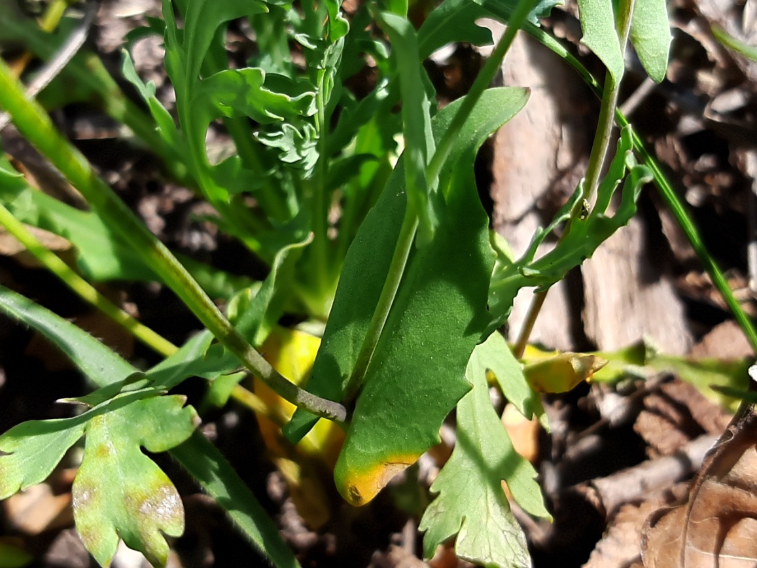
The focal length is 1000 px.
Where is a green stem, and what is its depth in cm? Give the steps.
Pixel: (320, 208)
Endpoints: (318, 313), (322, 69)
Span in the image = √((322 − 318)² + (313 − 69)²) = 244 px
Actual span ≈ 5.4 cm
Distance = focal length × actual span / span in the image = 1000 × 5.4 / 244 = 22.1 cm
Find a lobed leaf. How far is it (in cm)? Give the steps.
Pixel: (428, 320)
Endpoints: (365, 501), (502, 92)
Span in the image = √((502 − 365)² + (501 − 92)²) = 431 px
Actual span ≈ 7.4 cm
Distance = focal length × actual span / span in the image = 1000 × 7.4 / 431 = 17.2 cm
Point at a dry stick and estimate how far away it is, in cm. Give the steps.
Pixel: (645, 477)
Endpoints: (588, 500), (716, 438)
Span in the image = √((716 − 588)² + (500 − 438)²) = 142 px
Actual span ≈ 3.1 cm
Distance = focal length × actual span / span in the image = 1000 × 3.1 / 142 = 21.8 cm
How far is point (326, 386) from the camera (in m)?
0.183
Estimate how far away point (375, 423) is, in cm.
17.5
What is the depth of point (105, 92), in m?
0.232
